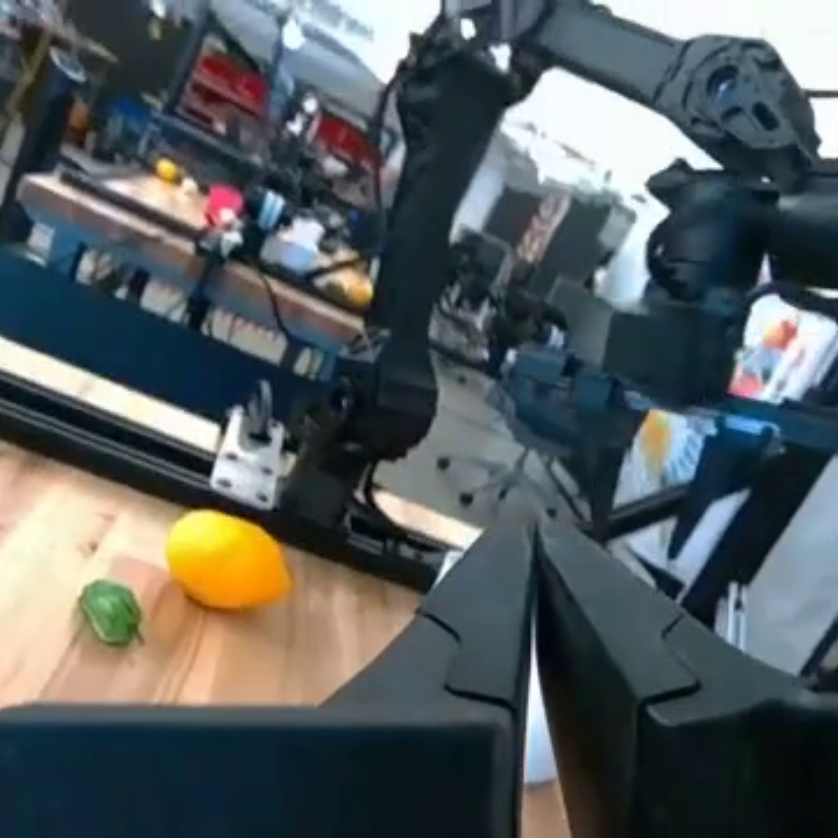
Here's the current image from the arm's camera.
Q1. Is the round yellow-orange lemon at (226, 562)'s width under 0.05 metres?
A1. nope

Q2. Give me the depth of the round yellow-orange lemon at (226, 562). I need it in metres. Digits only.
A2. 0.457

